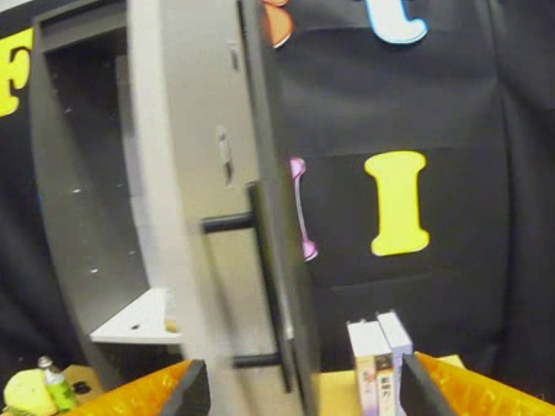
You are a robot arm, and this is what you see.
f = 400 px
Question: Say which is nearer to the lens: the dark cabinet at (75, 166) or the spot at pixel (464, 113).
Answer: dark cabinet at (75, 166)

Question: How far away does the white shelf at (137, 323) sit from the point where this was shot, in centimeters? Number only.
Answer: 66.3

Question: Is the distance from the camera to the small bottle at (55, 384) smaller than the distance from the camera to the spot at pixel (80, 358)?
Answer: Yes

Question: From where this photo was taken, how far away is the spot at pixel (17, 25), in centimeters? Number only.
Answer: 91.3

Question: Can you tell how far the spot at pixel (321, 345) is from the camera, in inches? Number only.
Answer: 39.7

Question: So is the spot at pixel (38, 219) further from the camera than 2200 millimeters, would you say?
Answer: No

